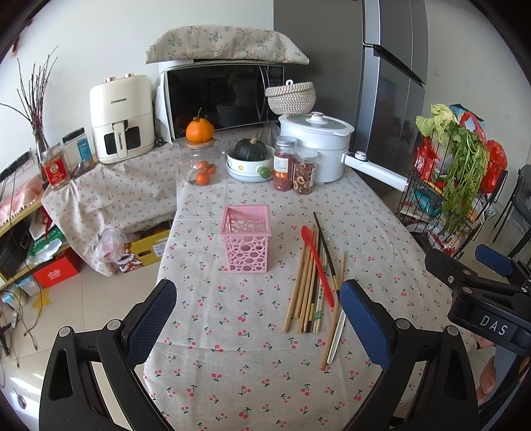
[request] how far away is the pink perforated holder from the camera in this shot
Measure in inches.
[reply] 14.8
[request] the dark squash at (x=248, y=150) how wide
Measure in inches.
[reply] 3.9
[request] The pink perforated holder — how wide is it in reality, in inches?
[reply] 2.8
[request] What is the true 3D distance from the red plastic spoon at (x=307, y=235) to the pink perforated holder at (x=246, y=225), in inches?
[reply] 5.3
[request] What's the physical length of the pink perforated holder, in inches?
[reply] 4.7
